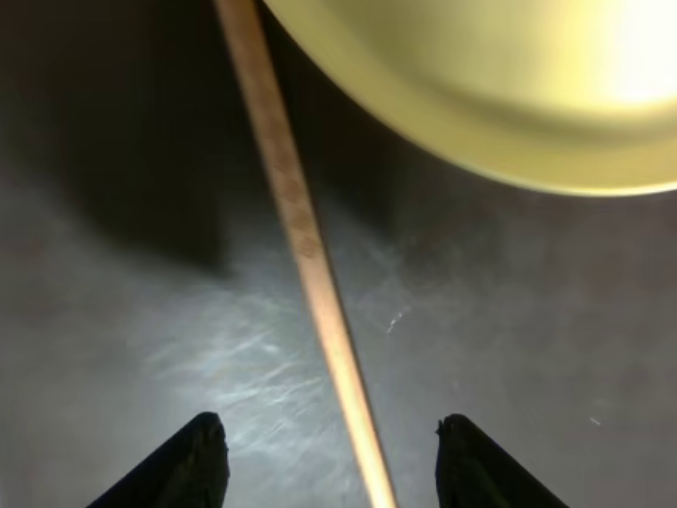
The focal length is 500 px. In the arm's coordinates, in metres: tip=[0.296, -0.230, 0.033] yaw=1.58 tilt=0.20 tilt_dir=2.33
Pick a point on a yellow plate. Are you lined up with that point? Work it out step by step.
Yellow plate: at (601, 93)
Going straight down, the gripper lands at: (299, 346)
Error right in the image ~ 0.070 m
Error up in the image ~ 0.065 m
Image right, in the arm's axes = (cos(yaw), sin(yaw)) = (cos(1.58), sin(1.58)) = (-0.009, 1.000)
Image up, in the arm's axes = (-sin(yaw), cos(yaw)) = (-1.000, -0.009)
Move = error right * image right + error up * image up = 0.070 * (-0.009, 1.000) + 0.065 * (-1.000, -0.009) = (-0.066, 0.069) m
Goal = tip + move = (0.296, -0.230) + (-0.066, 0.069) = (0.230, -0.161) m
Distance to move = sqrt((-0.066)**2 + 0.069**2) = 0.095 m
Lined up (within 0.02 m)? 0.095 >= 0.02, so no
